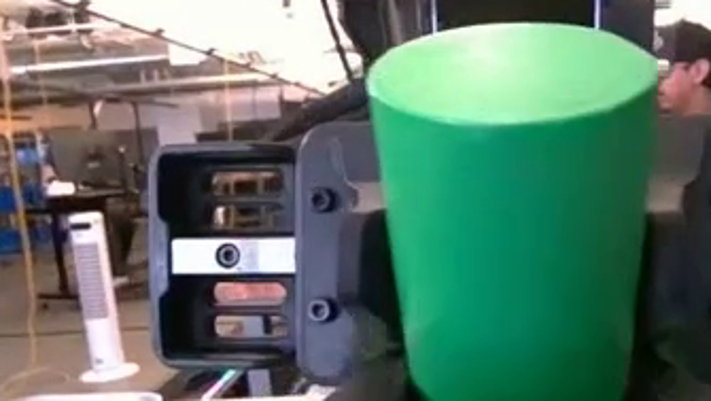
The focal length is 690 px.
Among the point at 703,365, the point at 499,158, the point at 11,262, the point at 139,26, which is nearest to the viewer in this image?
the point at 499,158

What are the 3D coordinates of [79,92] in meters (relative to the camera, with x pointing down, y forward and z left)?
(-0.744, 5.251, 1.907)

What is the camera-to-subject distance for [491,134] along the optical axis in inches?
2.54

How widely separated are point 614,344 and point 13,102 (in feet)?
18.915

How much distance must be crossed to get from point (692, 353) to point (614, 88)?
0.270 ft

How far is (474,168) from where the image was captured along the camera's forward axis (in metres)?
0.067

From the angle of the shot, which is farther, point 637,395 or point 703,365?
point 703,365

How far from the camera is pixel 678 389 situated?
81 millimetres

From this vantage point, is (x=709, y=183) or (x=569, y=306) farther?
(x=709, y=183)

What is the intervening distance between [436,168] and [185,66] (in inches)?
211.26

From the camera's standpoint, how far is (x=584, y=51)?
75 mm

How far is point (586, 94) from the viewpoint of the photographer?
66 millimetres

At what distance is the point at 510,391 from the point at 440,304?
14 millimetres

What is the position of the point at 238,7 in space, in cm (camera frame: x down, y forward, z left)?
(-133.4, 510.1, 78.5)

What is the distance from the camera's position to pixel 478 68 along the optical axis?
0.244 ft

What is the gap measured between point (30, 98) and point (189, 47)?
1175 millimetres

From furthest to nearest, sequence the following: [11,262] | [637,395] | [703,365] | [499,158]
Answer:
[11,262], [703,365], [637,395], [499,158]

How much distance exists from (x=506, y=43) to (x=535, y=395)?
0.138ft

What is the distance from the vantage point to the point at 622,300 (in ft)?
0.253

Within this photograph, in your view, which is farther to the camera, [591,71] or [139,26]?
[139,26]

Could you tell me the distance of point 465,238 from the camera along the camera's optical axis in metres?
0.072

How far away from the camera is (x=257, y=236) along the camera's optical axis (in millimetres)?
165

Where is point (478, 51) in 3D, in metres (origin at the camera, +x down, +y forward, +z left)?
(-0.017, 0.078, -0.014)
